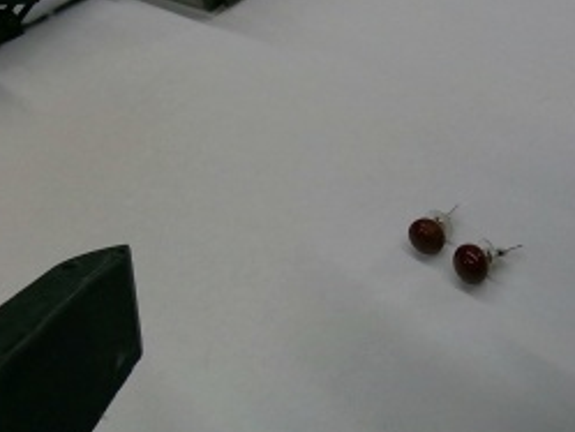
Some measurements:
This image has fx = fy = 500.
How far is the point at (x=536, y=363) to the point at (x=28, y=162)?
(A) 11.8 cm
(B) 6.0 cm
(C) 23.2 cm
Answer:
C
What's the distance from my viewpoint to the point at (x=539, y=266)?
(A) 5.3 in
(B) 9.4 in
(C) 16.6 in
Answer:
A
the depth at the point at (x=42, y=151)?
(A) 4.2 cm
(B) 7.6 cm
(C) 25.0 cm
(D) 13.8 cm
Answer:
C
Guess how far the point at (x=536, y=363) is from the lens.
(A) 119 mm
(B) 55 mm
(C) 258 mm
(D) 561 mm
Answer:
A
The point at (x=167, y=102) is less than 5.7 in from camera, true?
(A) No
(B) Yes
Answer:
A
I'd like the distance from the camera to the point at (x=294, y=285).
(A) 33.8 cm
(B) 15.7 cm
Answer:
B
